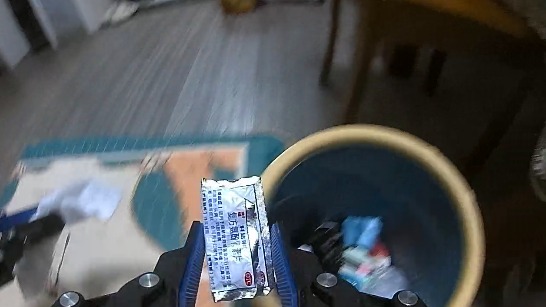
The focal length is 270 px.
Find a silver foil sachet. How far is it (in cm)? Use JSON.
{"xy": [238, 238], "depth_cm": 12.7}
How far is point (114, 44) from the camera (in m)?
1.252
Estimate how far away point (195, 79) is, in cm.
87.4
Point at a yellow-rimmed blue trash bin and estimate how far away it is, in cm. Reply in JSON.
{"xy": [459, 195], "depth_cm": 22.3}
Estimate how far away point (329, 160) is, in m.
0.315
